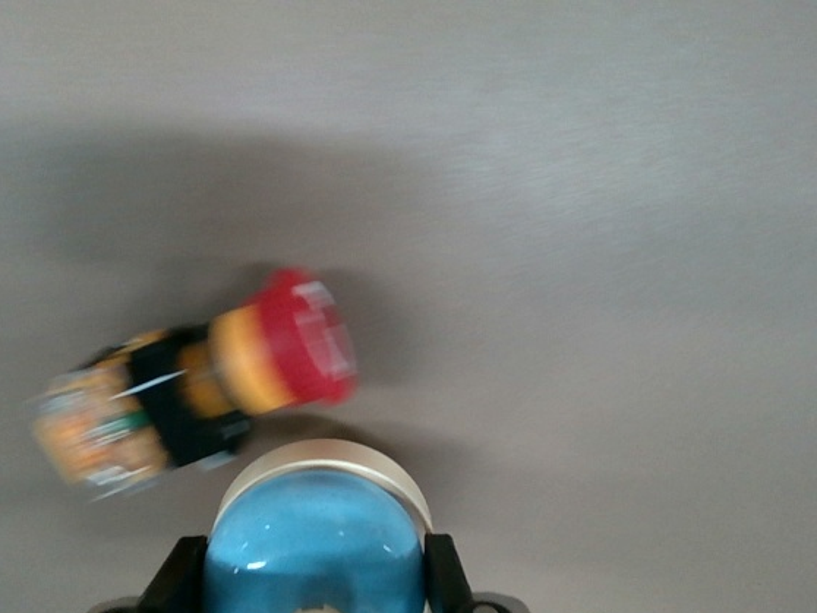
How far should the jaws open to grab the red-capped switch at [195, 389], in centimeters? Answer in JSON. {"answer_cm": 3.8}
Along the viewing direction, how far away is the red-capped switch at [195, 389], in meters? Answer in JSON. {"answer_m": 0.145}
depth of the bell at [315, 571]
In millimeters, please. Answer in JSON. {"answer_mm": 128}
